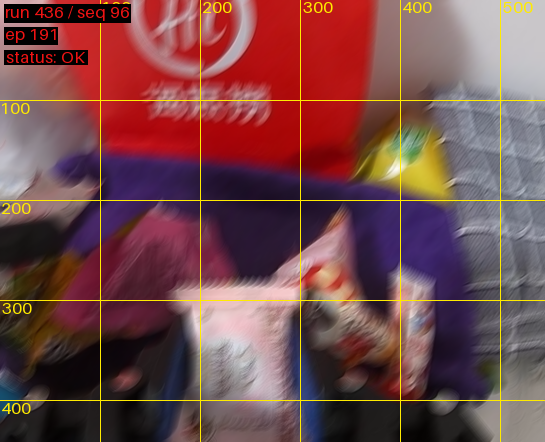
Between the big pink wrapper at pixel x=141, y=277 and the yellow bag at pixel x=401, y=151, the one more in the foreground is the big pink wrapper.
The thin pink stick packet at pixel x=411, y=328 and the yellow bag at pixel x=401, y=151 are 14.4 cm apart.
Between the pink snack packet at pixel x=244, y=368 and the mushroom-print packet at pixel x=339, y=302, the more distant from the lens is the mushroom-print packet.
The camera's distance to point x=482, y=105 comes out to 22.4 cm.
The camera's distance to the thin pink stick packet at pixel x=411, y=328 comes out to 15.6 cm.
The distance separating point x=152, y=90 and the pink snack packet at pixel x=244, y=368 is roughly 20.2 cm.
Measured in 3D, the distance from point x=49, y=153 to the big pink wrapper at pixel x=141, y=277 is 20.8 cm.
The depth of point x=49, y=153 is 24.9 cm.
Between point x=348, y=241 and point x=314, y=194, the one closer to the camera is point x=348, y=241.
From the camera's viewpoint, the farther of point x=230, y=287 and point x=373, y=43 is point x=373, y=43.
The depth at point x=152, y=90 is 20.8 cm.
